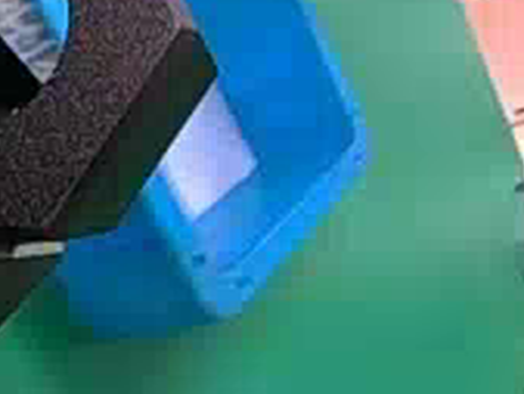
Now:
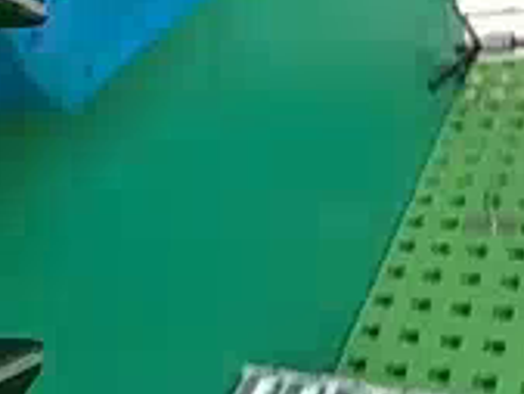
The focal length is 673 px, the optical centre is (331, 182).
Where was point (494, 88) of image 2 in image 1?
out of view
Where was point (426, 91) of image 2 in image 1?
[523, 283]
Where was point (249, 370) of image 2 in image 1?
out of view
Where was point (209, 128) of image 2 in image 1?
[329, 338]
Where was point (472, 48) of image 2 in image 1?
out of view
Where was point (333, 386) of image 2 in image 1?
out of view
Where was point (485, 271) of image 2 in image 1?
out of view
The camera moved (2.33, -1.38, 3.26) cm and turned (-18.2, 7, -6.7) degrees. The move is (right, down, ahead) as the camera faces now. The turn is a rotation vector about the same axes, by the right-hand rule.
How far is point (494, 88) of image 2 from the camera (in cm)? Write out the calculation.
In image 1: out of view, so can't triangulate
Depth ≈ 117.2 cm
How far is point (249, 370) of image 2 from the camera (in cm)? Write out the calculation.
In image 1: out of view, so can't triangulate
Depth ≈ 61.1 cm
